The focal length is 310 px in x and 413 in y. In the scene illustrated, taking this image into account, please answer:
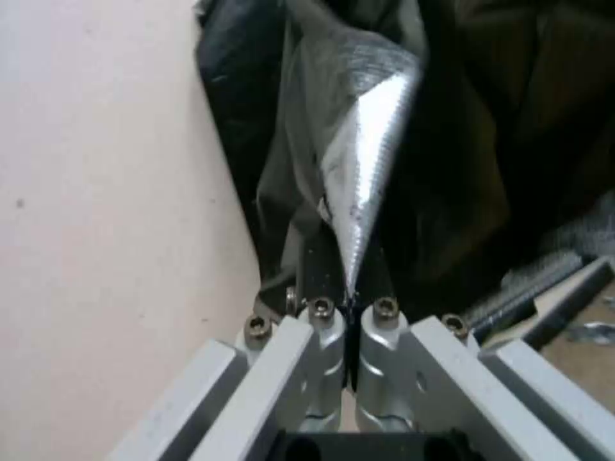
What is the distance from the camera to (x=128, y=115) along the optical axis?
33.9 cm

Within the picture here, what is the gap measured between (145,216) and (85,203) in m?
0.060

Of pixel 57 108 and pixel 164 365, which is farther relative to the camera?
pixel 164 365

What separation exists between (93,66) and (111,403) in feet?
1.000

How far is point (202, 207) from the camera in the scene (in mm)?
386

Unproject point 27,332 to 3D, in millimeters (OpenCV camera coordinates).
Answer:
(-311, 84, 345)

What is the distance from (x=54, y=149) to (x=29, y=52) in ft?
0.229

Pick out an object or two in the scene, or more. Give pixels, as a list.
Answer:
- trash bag [365,186]

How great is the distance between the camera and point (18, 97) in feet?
0.997

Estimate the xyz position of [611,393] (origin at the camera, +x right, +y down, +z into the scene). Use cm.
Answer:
(55.2, 21.9, 55.9)

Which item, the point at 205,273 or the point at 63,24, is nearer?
the point at 63,24

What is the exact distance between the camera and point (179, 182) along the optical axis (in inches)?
14.61

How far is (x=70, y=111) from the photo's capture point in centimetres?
32.0

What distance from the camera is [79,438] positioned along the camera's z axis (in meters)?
0.389

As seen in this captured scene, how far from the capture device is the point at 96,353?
376mm

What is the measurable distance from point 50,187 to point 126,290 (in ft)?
0.371

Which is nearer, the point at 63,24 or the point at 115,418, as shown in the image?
the point at 63,24

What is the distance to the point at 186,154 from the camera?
368 millimetres
